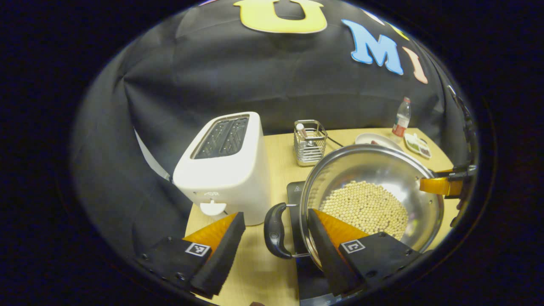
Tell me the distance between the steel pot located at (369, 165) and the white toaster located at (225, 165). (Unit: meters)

0.245 m

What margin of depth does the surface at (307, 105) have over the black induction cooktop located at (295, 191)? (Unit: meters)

0.187 m

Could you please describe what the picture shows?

A fisheye view shows a gripper with two black and orange fingers above a light table that holds a white toaster, a metal pot containing small pale round pieces, and several other items, with dark fabric and colourful letters behind.

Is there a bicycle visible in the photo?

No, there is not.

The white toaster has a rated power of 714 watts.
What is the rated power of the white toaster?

714 watts

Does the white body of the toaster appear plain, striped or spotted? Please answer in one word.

Plain

